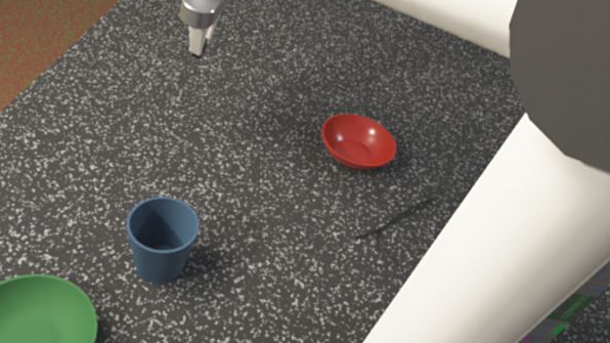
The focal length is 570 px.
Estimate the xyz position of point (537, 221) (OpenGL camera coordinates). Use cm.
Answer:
(11.2, -2.4, -28.4)

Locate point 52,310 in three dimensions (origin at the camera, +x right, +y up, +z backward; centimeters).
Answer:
(-27.8, -15.3, -61.8)

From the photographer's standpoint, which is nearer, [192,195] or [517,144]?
[517,144]

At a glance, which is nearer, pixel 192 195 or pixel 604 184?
pixel 604 184

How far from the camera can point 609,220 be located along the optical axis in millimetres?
267

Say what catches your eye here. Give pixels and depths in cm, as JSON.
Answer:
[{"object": "bowl", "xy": [358, 141], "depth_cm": 95.4}, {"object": "cup", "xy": [161, 233], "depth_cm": 70.5}]

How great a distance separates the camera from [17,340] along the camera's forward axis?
58.9 cm

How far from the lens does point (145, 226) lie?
2.249ft

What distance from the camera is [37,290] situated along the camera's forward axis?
617mm

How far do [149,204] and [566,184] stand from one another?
1.659ft

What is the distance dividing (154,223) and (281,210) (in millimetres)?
194

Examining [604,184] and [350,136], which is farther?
[350,136]

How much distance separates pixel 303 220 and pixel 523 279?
51.4 cm

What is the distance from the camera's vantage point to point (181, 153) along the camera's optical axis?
0.843m

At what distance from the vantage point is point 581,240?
27.9 centimetres

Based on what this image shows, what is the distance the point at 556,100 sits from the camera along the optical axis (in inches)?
9.47

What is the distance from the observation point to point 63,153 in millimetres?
788

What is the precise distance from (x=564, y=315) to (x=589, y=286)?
0.059 metres
